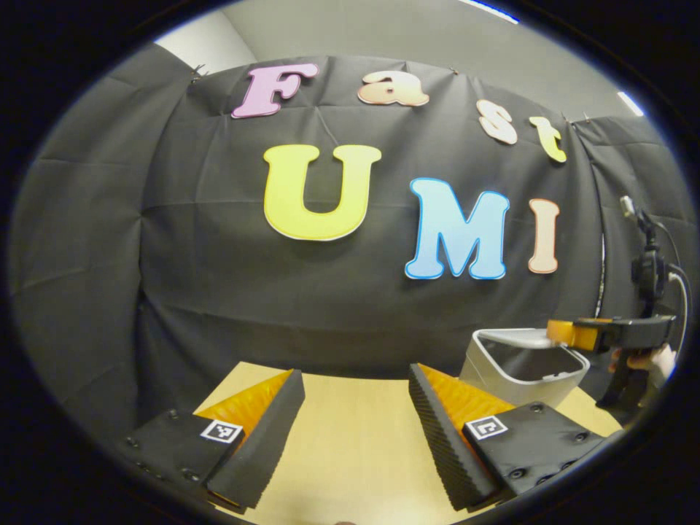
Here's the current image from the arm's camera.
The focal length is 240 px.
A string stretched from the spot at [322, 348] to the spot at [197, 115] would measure 105.7 centimeters.
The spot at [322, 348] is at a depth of 64.8 centimeters.
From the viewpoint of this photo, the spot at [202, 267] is 61.6 centimeters away.
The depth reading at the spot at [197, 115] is 57.1 centimeters.
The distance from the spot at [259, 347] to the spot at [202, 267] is 33.3 centimeters.
